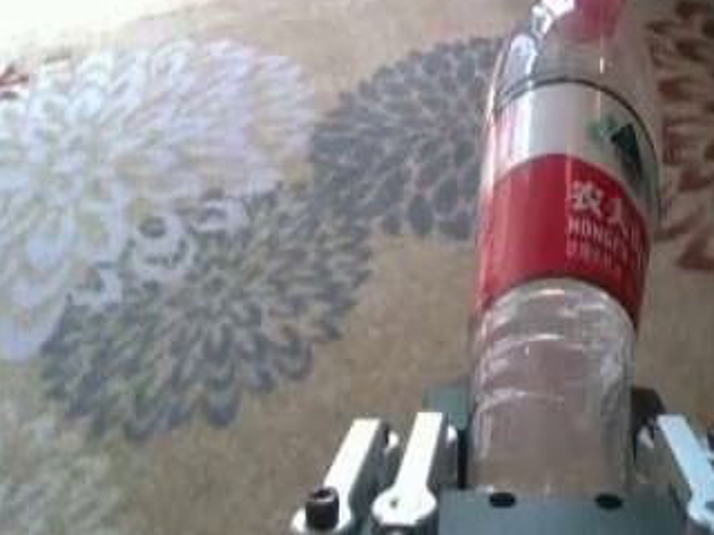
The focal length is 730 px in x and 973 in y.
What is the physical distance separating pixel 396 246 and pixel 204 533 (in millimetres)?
256

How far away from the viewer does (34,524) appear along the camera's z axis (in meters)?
0.56

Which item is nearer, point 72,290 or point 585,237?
point 585,237

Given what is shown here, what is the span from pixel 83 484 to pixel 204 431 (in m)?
0.08

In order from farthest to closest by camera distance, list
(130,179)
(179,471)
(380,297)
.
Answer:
(130,179) → (380,297) → (179,471)

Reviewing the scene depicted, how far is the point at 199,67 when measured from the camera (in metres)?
1.06

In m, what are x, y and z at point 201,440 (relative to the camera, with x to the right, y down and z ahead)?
(-0.108, 0.093, 0.574)

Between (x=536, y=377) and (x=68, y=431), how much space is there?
520 millimetres

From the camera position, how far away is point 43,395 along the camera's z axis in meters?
0.65

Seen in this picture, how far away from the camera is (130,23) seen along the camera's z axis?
1.25 m

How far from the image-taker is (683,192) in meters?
0.64

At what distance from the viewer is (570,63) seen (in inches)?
8.07

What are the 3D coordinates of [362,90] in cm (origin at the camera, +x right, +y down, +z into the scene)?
(0.9, -16.8, 92.0)

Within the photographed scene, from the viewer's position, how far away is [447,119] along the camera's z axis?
2.698ft

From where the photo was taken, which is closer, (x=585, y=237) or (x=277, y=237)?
(x=585, y=237)

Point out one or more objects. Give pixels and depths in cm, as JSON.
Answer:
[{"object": "bottle", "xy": [558, 253], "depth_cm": 17.8}]

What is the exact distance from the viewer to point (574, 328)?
16.9cm

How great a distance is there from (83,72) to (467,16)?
0.56 meters
